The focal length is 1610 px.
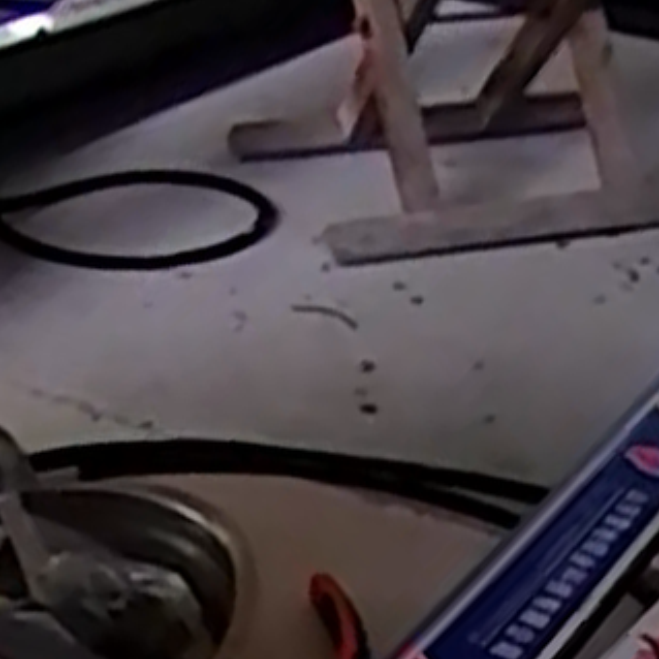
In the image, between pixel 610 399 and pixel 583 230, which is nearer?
pixel 610 399

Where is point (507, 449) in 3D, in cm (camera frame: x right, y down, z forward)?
(10.7, 7.2, 96.8)

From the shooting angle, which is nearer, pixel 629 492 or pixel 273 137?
pixel 629 492

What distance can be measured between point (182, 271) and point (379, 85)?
226 millimetres

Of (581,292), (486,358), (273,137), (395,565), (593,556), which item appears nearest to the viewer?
(593,556)

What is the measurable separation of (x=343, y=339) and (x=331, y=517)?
252mm

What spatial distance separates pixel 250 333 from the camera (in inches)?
41.42

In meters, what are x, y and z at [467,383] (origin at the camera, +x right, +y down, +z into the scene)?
(0.084, 0.033, 0.990)

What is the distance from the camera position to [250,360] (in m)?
1.022

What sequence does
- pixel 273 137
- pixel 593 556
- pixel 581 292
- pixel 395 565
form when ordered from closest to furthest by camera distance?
pixel 593 556, pixel 395 565, pixel 581 292, pixel 273 137

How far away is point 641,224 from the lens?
1214mm

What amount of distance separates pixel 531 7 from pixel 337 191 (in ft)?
0.786

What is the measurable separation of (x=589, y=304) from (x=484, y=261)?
8.3 centimetres

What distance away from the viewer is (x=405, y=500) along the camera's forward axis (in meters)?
0.838

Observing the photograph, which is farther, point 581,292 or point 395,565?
point 581,292

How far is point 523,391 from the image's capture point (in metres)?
0.995

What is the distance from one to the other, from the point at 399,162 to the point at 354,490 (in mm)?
398

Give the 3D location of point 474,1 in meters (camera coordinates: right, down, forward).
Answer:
(0.128, -0.289, 1.478)

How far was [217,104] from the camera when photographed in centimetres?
134.9

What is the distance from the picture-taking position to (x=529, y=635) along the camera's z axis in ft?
1.647

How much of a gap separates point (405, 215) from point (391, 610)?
0.467 m

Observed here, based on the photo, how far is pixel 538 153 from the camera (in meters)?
1.308

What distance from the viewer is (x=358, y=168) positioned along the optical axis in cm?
121.2
